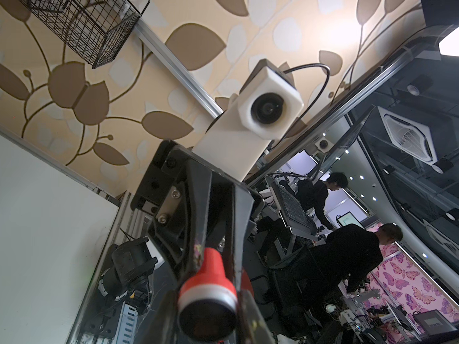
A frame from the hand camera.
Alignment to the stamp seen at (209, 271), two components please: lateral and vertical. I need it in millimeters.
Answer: right: 1 and up: 15
